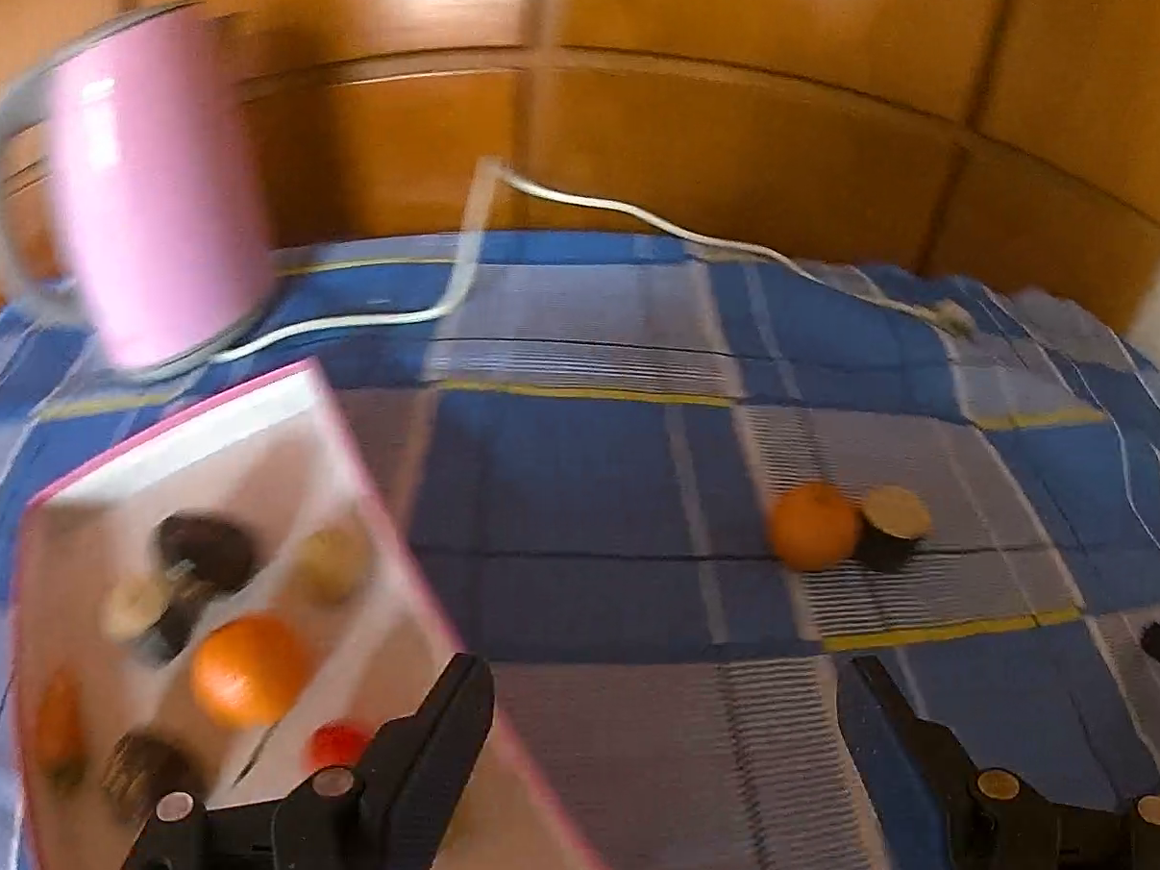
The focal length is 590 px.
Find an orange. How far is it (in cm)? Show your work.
Position in the image: (814, 525)
Edge pixels: (771, 547), (855, 506)
Apparent size = √((855 - 771)² + (547 - 506)²) = 93 px
Real size ≈ 4.1 cm
Distance = focal length · real size / apparent size = 590 · 4.1 / 93 = 26.0 cm
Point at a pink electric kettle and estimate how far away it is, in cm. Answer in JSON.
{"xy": [189, 278], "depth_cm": 25.4}
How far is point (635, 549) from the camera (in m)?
0.25
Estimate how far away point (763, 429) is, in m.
0.32
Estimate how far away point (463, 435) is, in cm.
27.7
